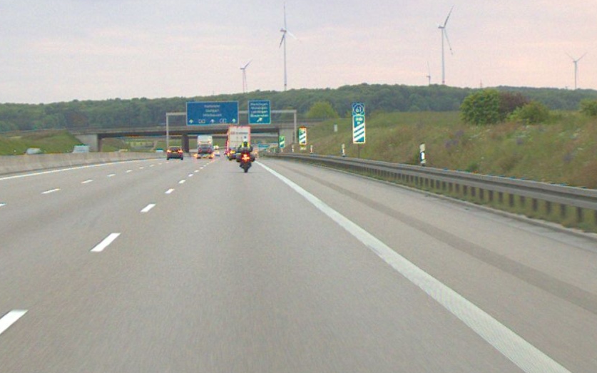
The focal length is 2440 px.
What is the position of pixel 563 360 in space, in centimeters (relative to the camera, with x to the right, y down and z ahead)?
(181, 118, 1679)

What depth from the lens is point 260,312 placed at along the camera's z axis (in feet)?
69.5

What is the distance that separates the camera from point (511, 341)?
1838cm

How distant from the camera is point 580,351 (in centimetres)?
1752

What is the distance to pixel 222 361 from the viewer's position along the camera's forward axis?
1652 cm

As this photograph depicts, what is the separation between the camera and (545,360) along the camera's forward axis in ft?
55.0

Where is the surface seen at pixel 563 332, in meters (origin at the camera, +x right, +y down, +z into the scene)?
(2.07, 1.14, 19.16)

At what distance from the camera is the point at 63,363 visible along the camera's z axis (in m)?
16.4

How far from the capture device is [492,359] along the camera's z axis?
16.8m

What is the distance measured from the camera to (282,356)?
16.9m

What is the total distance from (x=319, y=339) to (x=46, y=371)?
3.30m

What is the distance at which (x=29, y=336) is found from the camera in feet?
60.7

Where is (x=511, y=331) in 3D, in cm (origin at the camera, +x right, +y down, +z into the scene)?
(167, 113, 1921)

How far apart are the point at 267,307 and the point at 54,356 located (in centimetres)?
502
